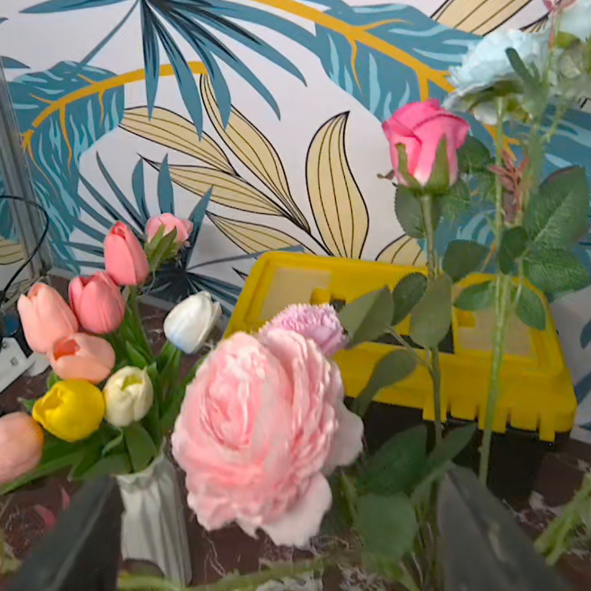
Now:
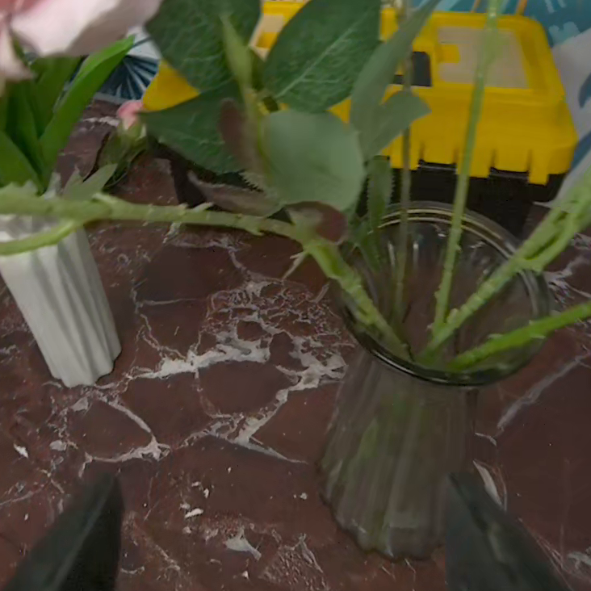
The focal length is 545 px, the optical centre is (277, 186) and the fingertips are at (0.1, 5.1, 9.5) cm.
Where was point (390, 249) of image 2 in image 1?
[431, 538]
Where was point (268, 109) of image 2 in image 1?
[358, 494]
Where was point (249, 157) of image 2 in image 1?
[347, 522]
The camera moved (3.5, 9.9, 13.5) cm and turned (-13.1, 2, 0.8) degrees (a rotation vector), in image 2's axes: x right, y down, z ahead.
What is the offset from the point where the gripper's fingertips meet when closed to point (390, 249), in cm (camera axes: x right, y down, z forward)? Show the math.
Same point in image 1: (431, 538)
Lens distortion: small, but non-square pixels can throw off triangulation
Estimated depth ≈ 27.5 cm
Right of the camera ≈ 5.7 cm
Down from the camera ≈ 3.0 cm
Offset = (right, down, depth) - fingertips = (5.7, 3.0, 27.5) - (0.1, 5.1, 9.5) = (5.6, -2.1, 18.0) cm
If I closed now, would that point be between the fingertips? no
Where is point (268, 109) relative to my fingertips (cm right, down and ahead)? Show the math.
Same point in image 1: (358, 494)
Lens distortion: small, but non-square pixels can throw off triangulation
Estimated depth ≈ 16.0 cm
Right of the camera ≈ -0.3 cm
Down from the camera ≈ -2.1 cm
Offset = (right, down, depth) - fingertips = (-0.3, -2.1, 16.0) - (0.1, 5.1, 9.5) = (-0.4, -7.2, 6.5) cm
If I closed now, would that point be between the fingertips? no
